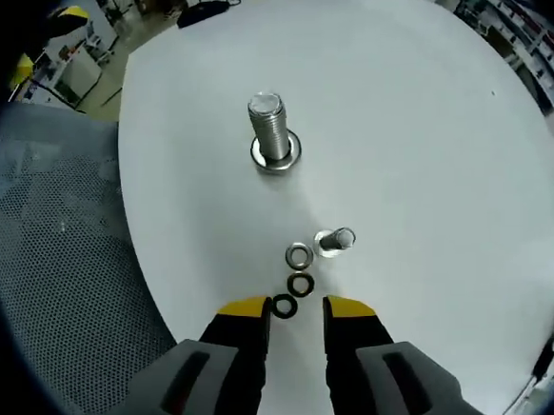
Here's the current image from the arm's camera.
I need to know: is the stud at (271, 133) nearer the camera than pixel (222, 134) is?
yep
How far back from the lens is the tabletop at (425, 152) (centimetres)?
14.6 centimetres
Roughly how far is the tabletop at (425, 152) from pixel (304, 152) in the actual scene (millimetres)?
117 millimetres
